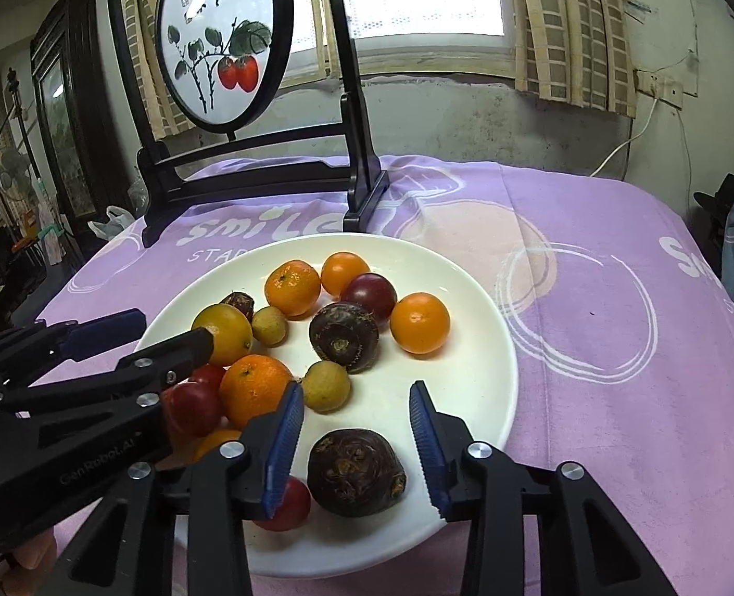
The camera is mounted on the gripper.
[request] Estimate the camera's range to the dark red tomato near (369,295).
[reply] The dark red tomato near (369,295) sits about 20.4 cm away.
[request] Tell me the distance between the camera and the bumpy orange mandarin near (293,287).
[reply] Somewhere near 22.6 cm.
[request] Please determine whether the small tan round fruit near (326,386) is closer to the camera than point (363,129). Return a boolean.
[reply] true
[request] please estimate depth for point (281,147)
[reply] Roughly 97.8 cm from the viewpoint.
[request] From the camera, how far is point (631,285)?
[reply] 21.2 cm.
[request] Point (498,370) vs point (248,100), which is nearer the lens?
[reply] Point (498,370) is the nearer one.
